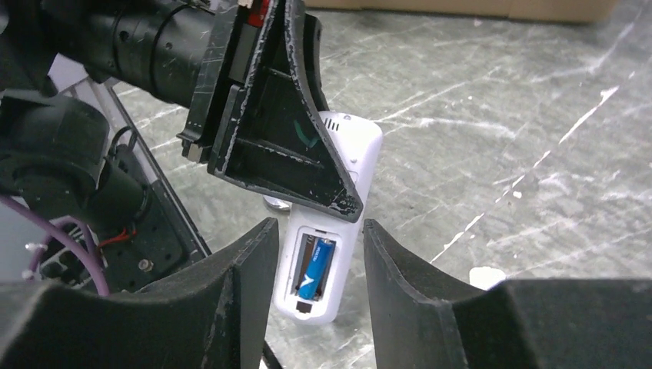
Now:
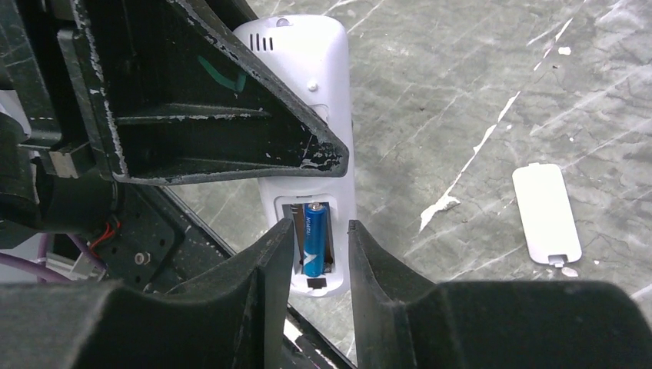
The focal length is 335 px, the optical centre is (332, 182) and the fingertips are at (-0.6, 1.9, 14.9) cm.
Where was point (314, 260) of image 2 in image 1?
[311, 283]
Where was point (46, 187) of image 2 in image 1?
[103, 180]
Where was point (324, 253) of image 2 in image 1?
[319, 282]
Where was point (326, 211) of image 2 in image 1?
[333, 247]
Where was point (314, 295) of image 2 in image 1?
[298, 318]
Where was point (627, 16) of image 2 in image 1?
[559, 184]
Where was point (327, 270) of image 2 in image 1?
[316, 298]
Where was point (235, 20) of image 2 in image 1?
[319, 107]
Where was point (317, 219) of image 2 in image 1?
[325, 250]
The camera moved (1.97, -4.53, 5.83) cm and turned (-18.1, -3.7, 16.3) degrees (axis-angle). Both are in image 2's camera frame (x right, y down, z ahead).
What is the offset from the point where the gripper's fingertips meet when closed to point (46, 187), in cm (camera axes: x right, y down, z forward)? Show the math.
Same point in image 1: (103, 180)
Lens distortion: small
With the camera's turn undone = (103, 180) rotated by (18.1, 3.7, -16.3) degrees = (122, 136)
Shift in x = 122 - 46 = 76 px
Pixels from centre = 122 - 332 = -210 px
Depth = (focal length * move right - pixels from centre * move ahead) / shift = (335 * 1.97 - (-210) * 5.83) / 76 = (659.95 - (-1224.3)) / 76 = 1884.25 / 76 = 24.8 cm
Right of the camera ≈ -21.5 cm
Down from the camera ≈ 0.4 cm
From the fingertips = (right, down, depth) - fingertips = (-21.5, 0.4, 24.8) - (-0.6, 1.9, 14.9) = (-20.9, -1.5, 9.9) cm
Would the fingertips close on that exact spot? no
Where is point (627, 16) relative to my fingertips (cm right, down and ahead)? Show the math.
Same point in image 1: (559, 184)
Lens distortion: small
With the camera's turn undone = (559, 184) rotated by (18.1, 3.7, -16.3) degrees = (587, -5)
Shift in x = 587 - 627 = -40 px
Pixels from centre = 587 - 332 = 255 px
Depth = (focal length * move right - pixels from centre * move ahead) / shift = (335 * 1.97 - 255 * 5.83) / (-40) = (659.95 - 1486.65) / (-40) = -826.7 / (-40) = 20.7 cm
Right of the camera ≈ 18.4 cm
Down from the camera ≈ -10.4 cm
From the fingertips = (right, down, depth) - fingertips = (18.4, -10.4, 20.7) - (-0.6, 1.9, 14.9) = (19.0, -12.3, 5.8) cm
Would the fingertips close on that exact spot? no
